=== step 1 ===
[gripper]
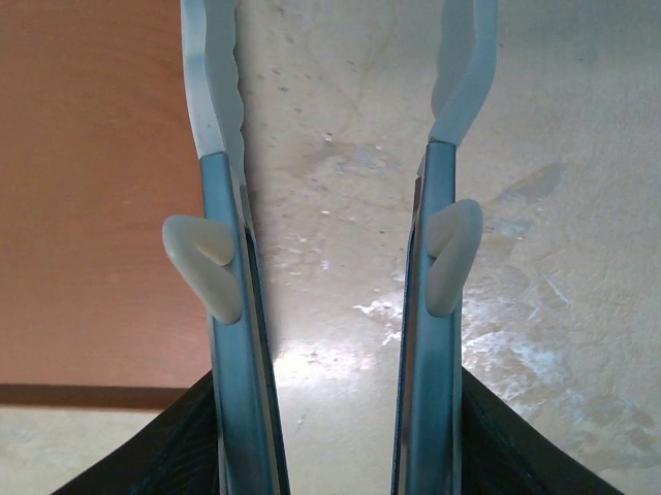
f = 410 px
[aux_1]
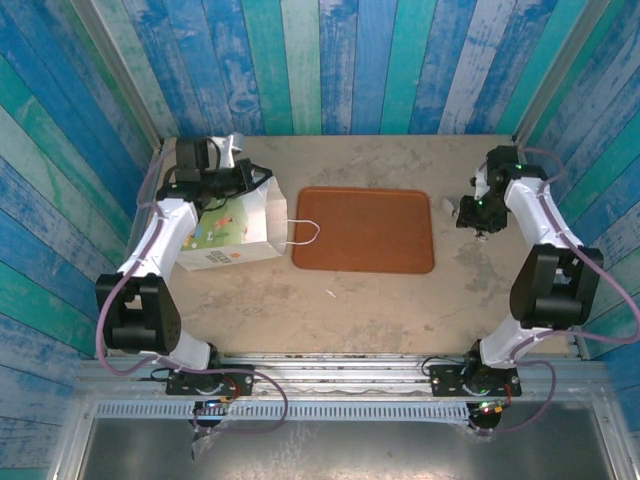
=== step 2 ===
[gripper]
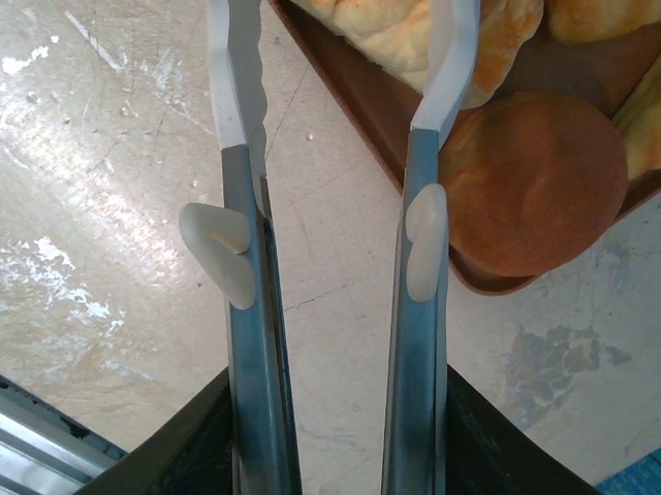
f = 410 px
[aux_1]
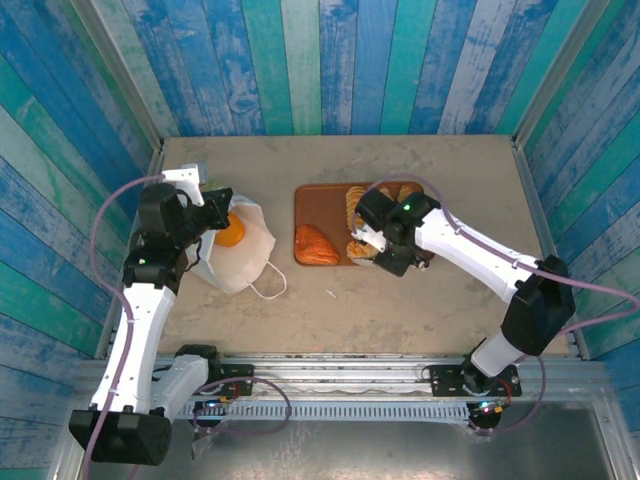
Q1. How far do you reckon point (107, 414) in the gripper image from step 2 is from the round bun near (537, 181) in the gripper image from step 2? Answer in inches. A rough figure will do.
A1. 10 inches

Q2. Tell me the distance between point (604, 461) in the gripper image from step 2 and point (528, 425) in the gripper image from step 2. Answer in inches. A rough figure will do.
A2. 5 inches

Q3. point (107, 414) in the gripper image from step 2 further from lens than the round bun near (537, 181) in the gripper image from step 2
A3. Yes

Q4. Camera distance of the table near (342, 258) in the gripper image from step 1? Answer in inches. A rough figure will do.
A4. 8 inches

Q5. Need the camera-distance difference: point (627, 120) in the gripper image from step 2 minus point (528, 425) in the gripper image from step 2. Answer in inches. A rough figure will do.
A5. -5 inches

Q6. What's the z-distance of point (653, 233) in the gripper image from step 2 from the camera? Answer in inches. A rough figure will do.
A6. 10 inches

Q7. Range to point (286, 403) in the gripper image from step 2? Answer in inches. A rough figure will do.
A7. 3 inches

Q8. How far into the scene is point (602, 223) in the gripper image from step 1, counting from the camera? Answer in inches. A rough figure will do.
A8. 7 inches

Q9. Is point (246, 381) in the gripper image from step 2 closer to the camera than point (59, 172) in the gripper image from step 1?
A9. Yes

